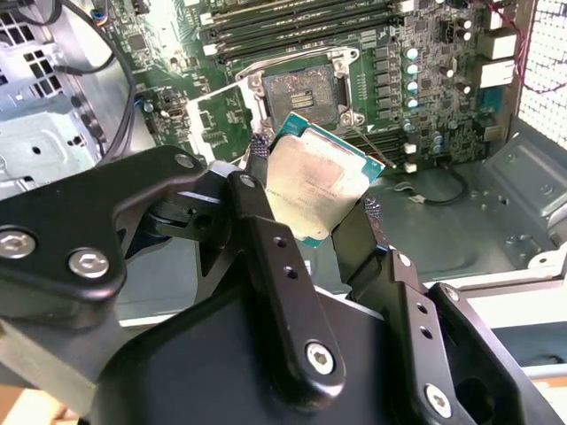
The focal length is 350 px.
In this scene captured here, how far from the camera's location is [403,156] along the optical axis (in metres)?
0.321

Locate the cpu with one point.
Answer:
[311, 203]

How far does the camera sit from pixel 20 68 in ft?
0.875

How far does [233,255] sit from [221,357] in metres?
0.033

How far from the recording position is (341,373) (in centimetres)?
6.2

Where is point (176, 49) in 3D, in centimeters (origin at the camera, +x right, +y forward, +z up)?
(-8.5, 28.2, 13.1)

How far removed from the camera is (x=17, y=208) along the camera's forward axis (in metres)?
0.064

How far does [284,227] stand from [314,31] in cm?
23.0

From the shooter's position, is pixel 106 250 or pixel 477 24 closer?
pixel 106 250

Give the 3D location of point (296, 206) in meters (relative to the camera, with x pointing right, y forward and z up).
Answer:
(0.006, 0.146, 0.002)

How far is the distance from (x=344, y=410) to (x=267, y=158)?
9.0 centimetres

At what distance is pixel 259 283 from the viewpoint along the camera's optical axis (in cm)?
7.6

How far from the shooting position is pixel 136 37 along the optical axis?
0.278 metres

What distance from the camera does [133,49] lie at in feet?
0.930

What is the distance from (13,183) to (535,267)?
367mm

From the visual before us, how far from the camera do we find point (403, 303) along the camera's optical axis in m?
0.092

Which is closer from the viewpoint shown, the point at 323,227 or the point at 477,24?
the point at 323,227

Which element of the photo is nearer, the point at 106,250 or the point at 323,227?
the point at 106,250
